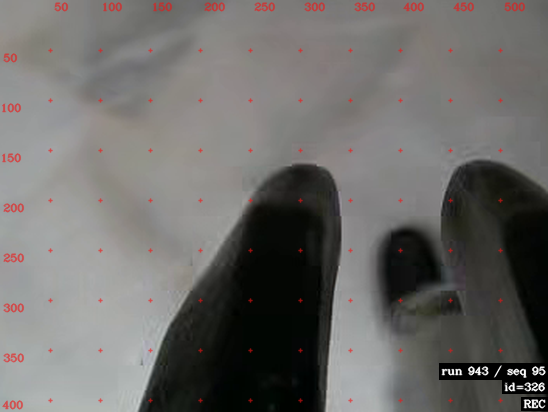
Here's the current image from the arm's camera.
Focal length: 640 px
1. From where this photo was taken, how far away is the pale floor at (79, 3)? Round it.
~75 centimeters
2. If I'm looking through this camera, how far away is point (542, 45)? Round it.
~68 centimeters
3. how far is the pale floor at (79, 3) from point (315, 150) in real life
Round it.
~34 centimeters
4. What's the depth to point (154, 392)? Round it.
~7 centimeters
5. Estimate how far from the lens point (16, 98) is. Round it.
~76 centimeters
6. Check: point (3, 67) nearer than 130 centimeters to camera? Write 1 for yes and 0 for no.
1
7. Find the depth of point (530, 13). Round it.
~68 centimeters
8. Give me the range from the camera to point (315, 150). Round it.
~67 centimeters
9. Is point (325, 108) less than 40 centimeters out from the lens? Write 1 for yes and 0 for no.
0
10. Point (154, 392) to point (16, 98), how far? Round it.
~76 centimeters
